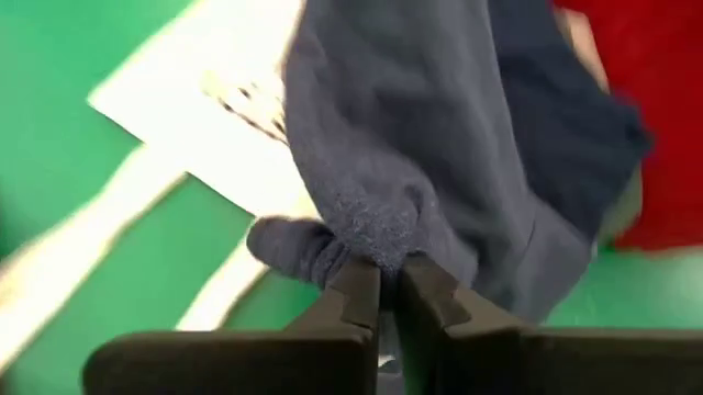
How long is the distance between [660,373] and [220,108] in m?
0.375

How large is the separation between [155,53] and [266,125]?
0.139 metres

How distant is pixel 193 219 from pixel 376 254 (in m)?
0.273

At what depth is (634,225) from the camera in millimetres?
340

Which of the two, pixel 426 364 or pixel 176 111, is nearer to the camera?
pixel 426 364

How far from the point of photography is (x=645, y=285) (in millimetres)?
370

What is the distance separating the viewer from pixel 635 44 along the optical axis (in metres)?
0.317

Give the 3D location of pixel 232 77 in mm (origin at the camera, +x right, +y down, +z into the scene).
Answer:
(-121, -127, 370)

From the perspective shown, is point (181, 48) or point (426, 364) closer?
point (426, 364)

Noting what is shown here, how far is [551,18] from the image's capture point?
289 millimetres

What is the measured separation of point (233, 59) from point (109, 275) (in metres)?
0.241

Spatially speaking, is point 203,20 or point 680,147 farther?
point 203,20

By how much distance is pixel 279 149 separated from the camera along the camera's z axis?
1.156 ft

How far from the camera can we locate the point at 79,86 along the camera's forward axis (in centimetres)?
34.0

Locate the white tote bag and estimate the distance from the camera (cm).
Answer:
[237,110], 35.9 cm

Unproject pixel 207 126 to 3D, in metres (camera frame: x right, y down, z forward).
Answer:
(-0.139, -0.071, 0.348)

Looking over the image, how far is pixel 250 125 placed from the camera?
1.168ft

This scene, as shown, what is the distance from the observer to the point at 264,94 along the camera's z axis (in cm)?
36.9
